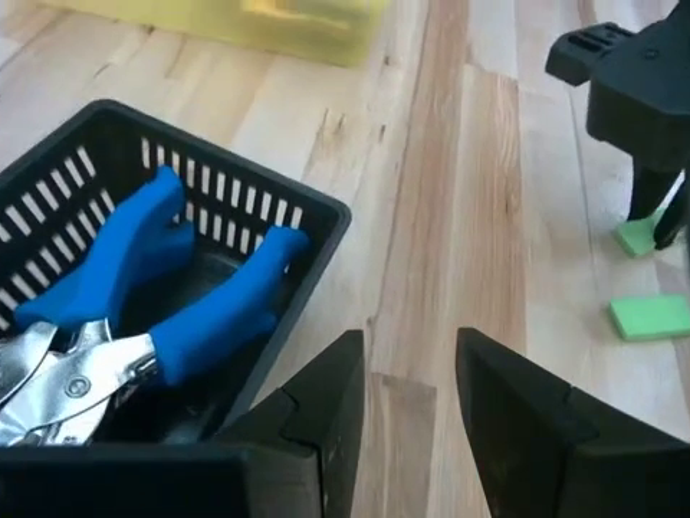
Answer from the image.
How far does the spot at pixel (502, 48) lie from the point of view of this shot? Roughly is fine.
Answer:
~0.38 metres.
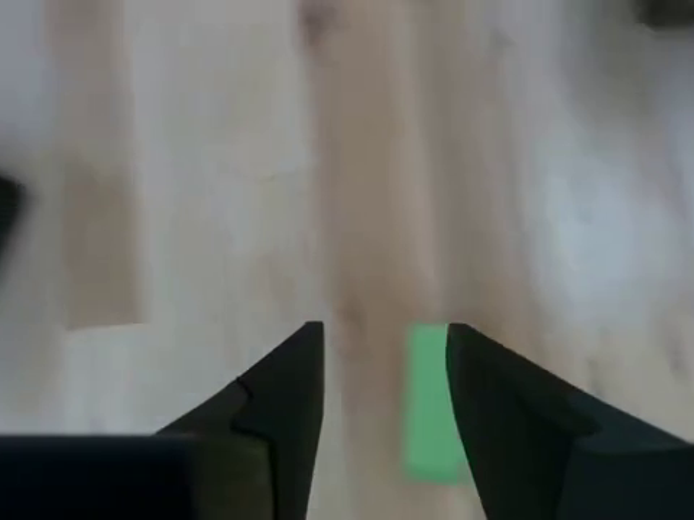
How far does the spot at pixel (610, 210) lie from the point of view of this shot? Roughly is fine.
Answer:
~0.17 metres.
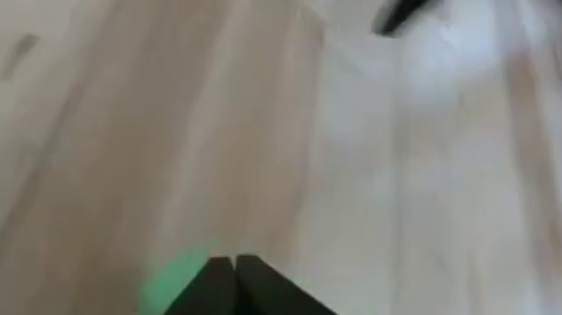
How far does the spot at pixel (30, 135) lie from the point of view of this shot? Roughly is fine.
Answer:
~0.12 metres.
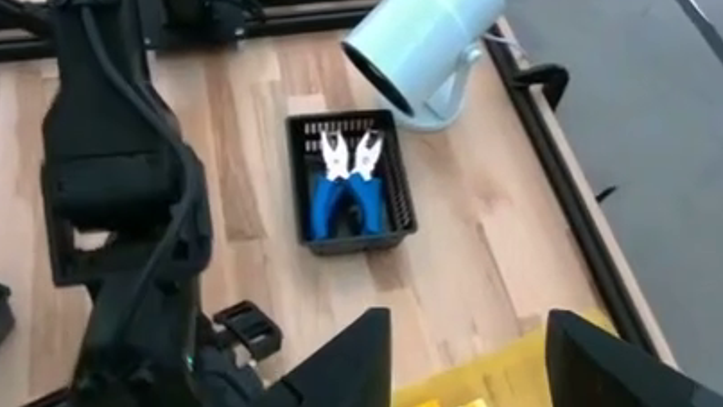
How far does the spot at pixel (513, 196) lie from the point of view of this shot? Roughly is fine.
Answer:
~0.64 metres.
